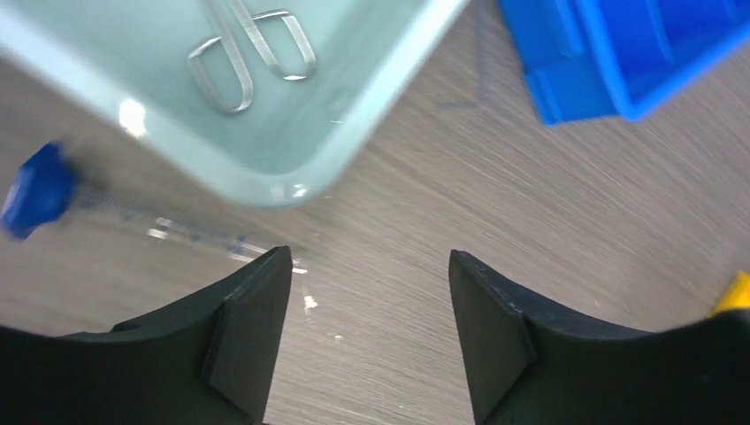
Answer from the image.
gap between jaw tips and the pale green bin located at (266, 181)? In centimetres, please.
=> Approx. 4.8 centimeters.
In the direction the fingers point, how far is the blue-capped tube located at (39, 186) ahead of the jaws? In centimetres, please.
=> Approx. 5.6 centimeters.
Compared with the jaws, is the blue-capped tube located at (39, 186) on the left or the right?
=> Left.
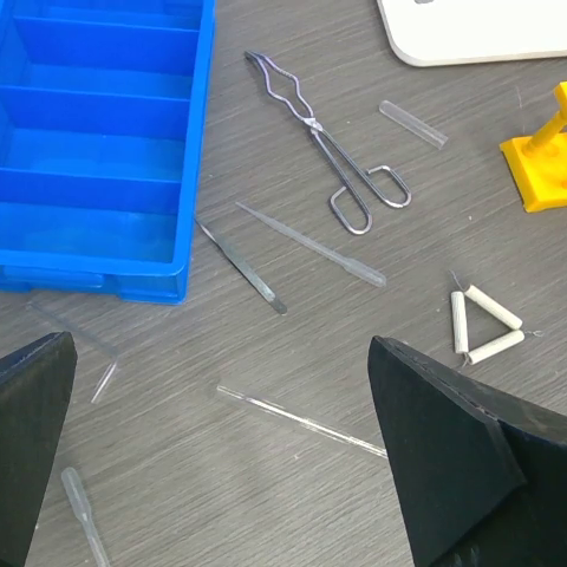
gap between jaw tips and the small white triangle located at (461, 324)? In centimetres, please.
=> Approx. 36.0 centimeters.
